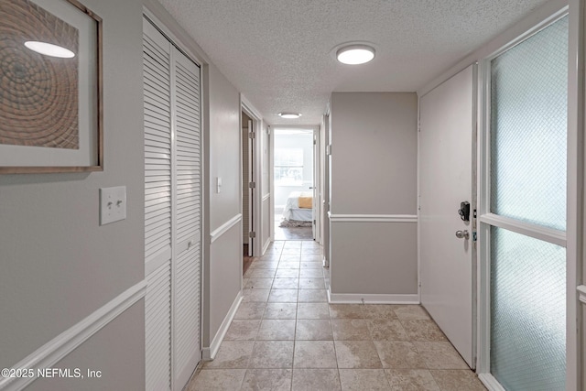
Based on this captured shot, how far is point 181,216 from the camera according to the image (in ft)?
5.85

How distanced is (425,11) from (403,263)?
219 cm

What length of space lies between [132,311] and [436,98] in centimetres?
253

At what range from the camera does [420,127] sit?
9.36ft

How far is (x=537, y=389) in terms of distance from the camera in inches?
59.3

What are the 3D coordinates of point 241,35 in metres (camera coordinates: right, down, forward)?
(-0.29, -0.90, 1.74)

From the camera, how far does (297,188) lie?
936cm

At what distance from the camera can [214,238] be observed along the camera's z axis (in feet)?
7.23

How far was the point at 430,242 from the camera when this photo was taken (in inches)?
104

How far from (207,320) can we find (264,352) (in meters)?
0.46

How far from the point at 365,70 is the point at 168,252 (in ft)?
6.08

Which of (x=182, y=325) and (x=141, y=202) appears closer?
(x=141, y=202)

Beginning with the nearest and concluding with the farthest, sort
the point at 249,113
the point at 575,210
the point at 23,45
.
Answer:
the point at 23,45, the point at 575,210, the point at 249,113

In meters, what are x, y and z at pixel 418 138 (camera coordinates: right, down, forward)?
(1.17, -0.53, 2.89)

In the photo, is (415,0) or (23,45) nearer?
(23,45)

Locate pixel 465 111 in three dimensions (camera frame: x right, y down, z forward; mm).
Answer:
(1142, -557, 2051)

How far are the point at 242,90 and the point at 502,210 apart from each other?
90.6 inches

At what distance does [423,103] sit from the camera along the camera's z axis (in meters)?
2.79

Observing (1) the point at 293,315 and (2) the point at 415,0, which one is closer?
(2) the point at 415,0

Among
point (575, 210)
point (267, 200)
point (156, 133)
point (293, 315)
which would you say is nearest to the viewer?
point (575, 210)

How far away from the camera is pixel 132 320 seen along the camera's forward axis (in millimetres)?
1188

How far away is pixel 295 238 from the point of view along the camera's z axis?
19.1 feet

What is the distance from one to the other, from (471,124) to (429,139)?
0.66 m
